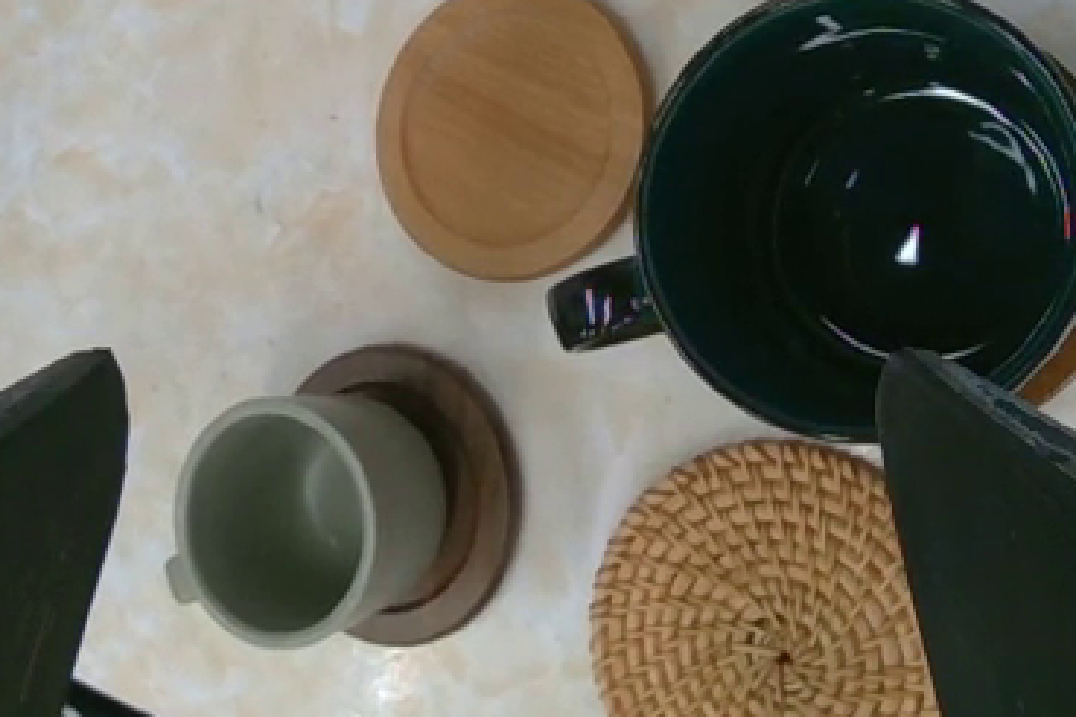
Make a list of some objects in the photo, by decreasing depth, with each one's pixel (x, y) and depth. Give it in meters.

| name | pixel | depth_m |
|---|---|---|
| white mug | [298, 523] | 0.379 |
| round wooden coaster | [470, 444] | 0.370 |

